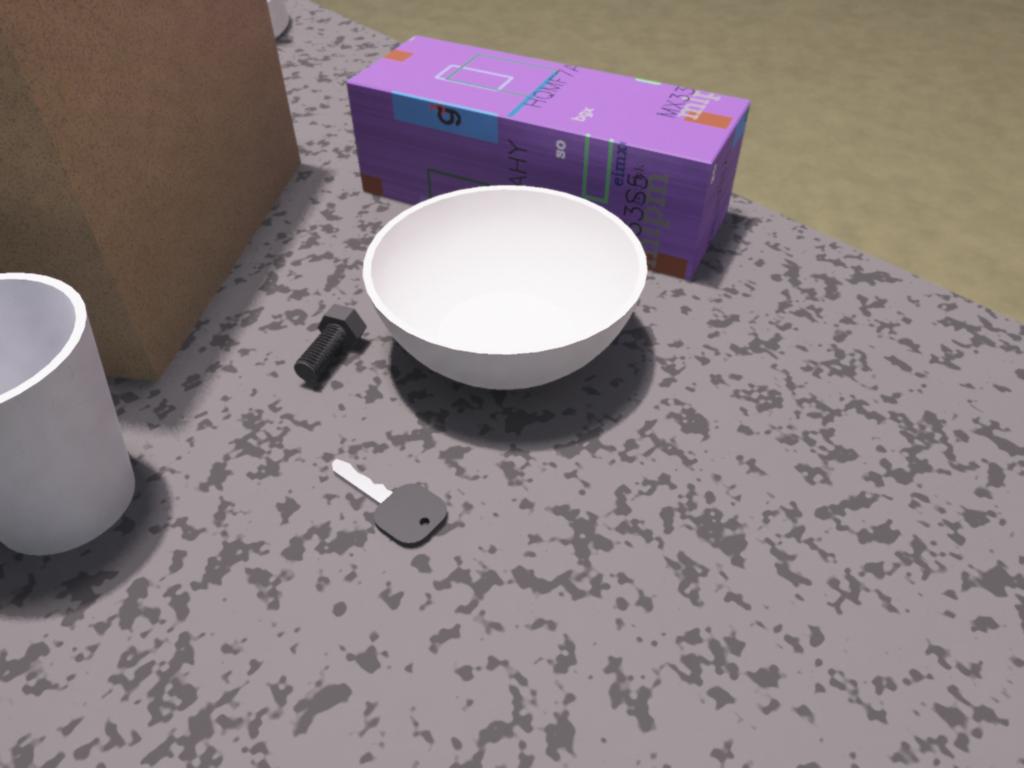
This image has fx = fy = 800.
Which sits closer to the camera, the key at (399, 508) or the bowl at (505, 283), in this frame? key
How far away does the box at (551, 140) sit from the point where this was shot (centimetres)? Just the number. 39.7
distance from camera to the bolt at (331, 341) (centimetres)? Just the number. 36.3
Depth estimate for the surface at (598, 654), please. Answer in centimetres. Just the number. 26.8
